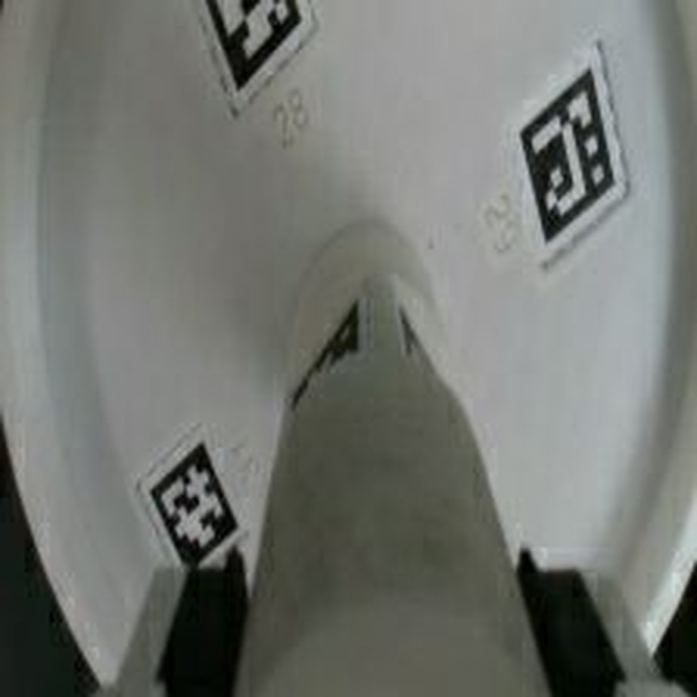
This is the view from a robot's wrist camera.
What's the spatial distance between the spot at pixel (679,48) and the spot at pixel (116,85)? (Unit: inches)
Approximately 5.7 in.
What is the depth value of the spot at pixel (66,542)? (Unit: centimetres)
Its depth is about 14.5 cm.
